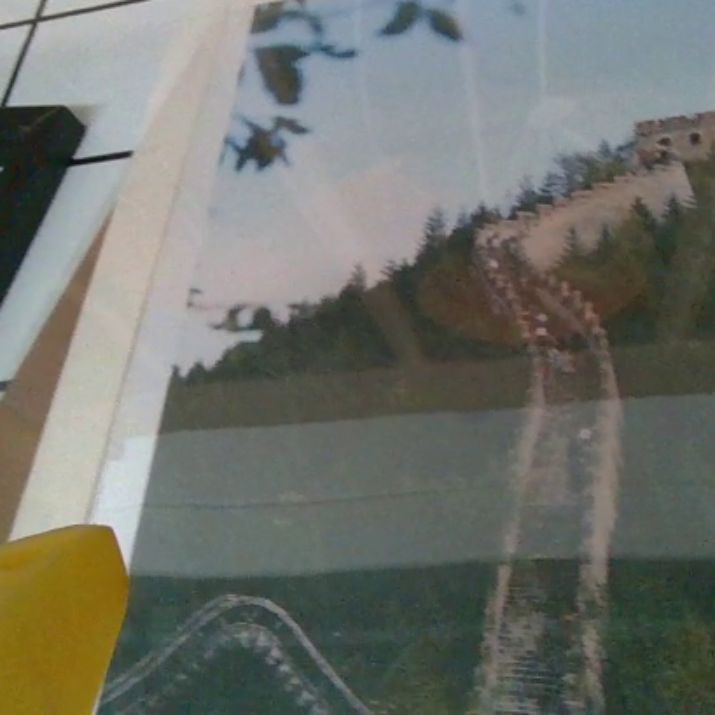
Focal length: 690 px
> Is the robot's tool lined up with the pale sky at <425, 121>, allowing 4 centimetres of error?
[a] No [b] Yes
b
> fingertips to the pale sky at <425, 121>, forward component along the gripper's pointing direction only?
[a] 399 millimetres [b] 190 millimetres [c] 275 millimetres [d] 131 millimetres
b
